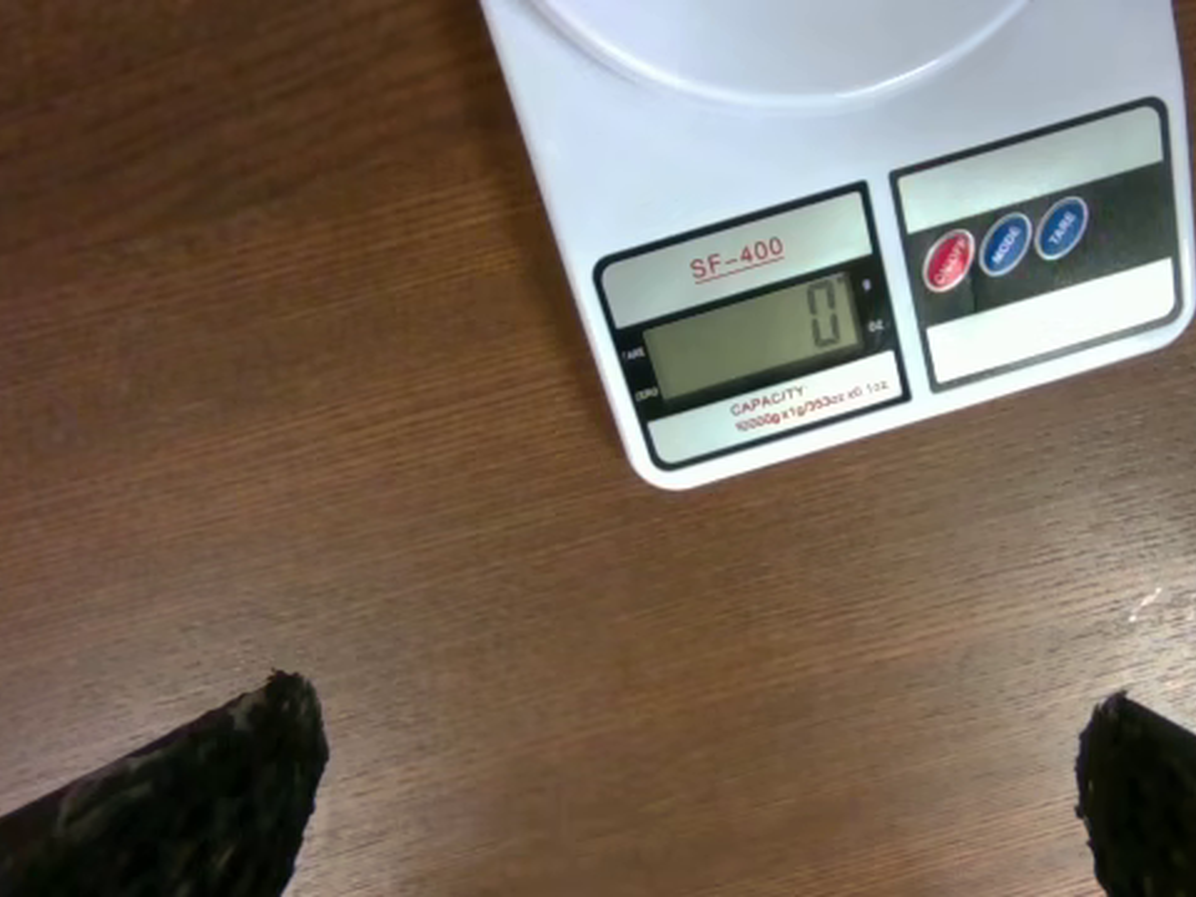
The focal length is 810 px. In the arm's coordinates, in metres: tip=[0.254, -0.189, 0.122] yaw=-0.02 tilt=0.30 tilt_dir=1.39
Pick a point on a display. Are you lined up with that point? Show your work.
Display: pixel (791, 325)
Spot straight below the gripper: (689, 495)
Gap right in the picture ≈ 0.024 m
Gap up in the picture ≈ 0.047 m
Picture right, in the arm's axes = (cos(yaw), sin(yaw)) = (cos(-0.02), sin(-0.02)) = (1.000, -0.020)
Picture up, in the arm's axes = (-sin(yaw), cos(yaw)) = (0.020, 1.000)
Move = gap right × picture right + gap up × picture up = 0.024 × (1.000, -0.020) + 0.047 × (0.020, 1.000) = (0.025, 0.047) m
Goal = tip + move = (0.254, -0.189) + (0.025, 0.047) = (0.279, -0.142) m
Length of the move = √(0.025² + 0.047²) = 0.053 m
Lined up (within 0.02 m)? 0.053 ≥ 0.02, so no
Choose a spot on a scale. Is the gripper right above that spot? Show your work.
Scale: pixel (868, 183)
Spot straight below the gripper: (689, 495)
Gap right in the picture ≈ 0.041 m
Gap up in the picture ≈ 0.081 m
Picture right, in the arm's axes = (cos(yaw), sin(yaw)) = (cos(-0.02), sin(-0.02)) = (1.000, -0.020)
Picture up, in the arm's axes = (-sin(yaw), cos(yaw)) = (0.020, 1.000)
Move = gap right × picture right + gap up × picture up = 0.041 × (1.000, -0.020) + 0.081 × (0.020, 1.000) = (0.043, 0.080) m
Goal = tip + move = (0.254, -0.189) + (0.043, 0.080) = (0.297, -0.109) m
Length of the move = √(0.043² + 0.080²) = 0.091 m
Lined up (within 0.02 m)? 0.091 ≥ 0.02, so no
